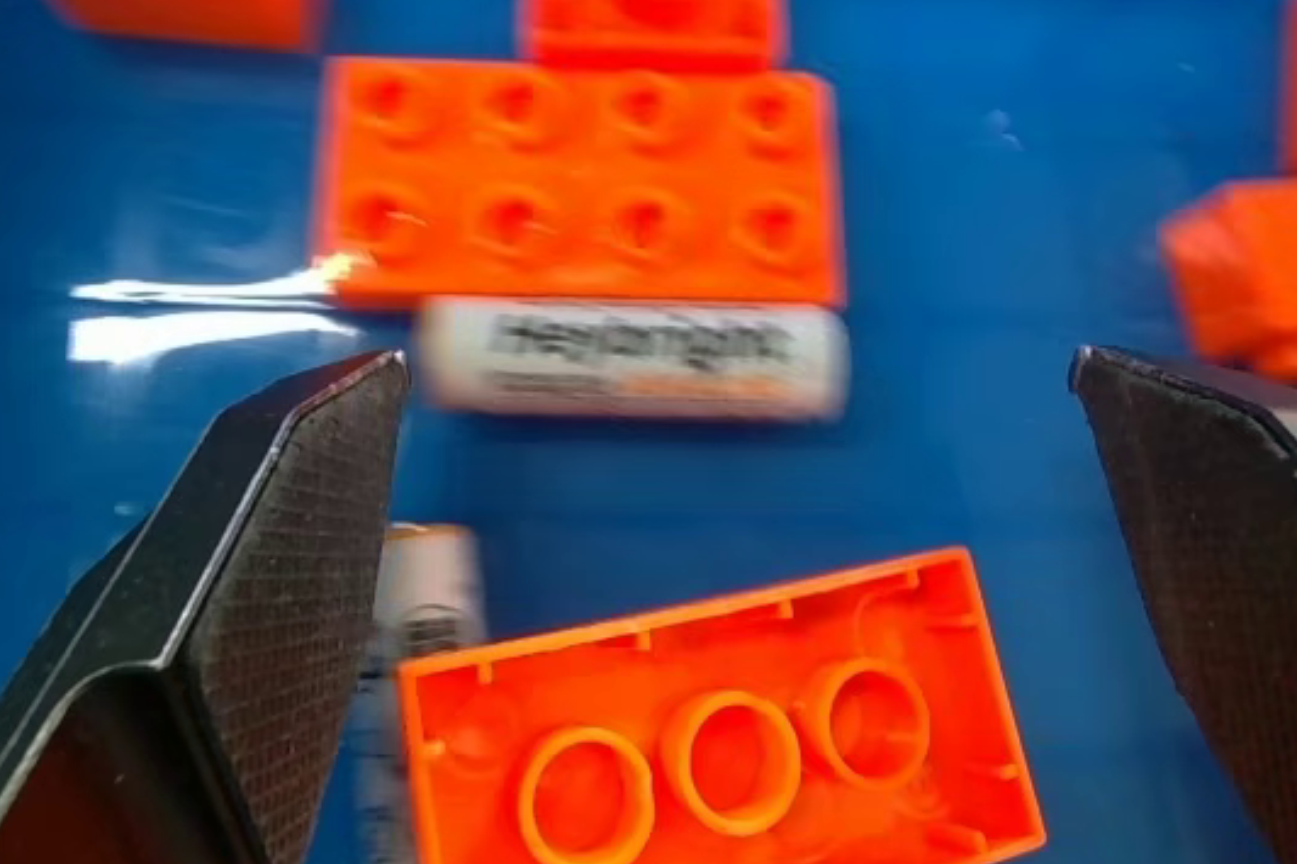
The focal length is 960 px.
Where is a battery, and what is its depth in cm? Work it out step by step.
Location: (631, 361)
Opposite edges: (421, 354), (847, 365)
Span in pixels = √((847 - 421)² + (365 - 354)²) = 426 px
Real span ≈ 5.4 cm
Depth = focal length · real span / span in pixels = 960 · 5.4 / 426 = 12.2 cm
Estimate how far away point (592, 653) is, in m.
0.105
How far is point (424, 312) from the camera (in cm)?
12.5
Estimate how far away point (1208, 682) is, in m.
0.076
